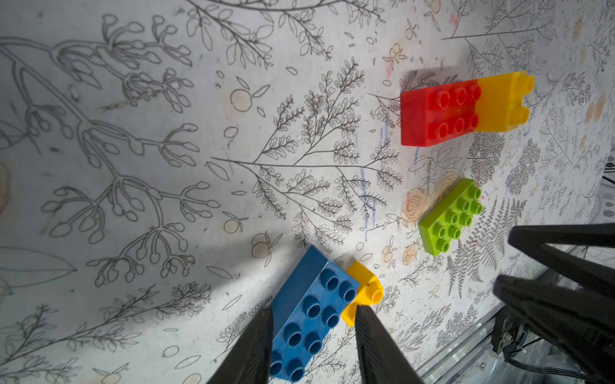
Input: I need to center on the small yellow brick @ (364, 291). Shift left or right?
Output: Right
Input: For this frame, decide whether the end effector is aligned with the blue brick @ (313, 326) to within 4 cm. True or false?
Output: True
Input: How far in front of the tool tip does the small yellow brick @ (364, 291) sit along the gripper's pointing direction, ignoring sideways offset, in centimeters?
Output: ~3.1 cm
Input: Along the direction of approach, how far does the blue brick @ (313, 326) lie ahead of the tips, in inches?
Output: ~0.5 in
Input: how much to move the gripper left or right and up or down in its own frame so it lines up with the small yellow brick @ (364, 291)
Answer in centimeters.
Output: 3.2 cm to the right; 2.2 cm down
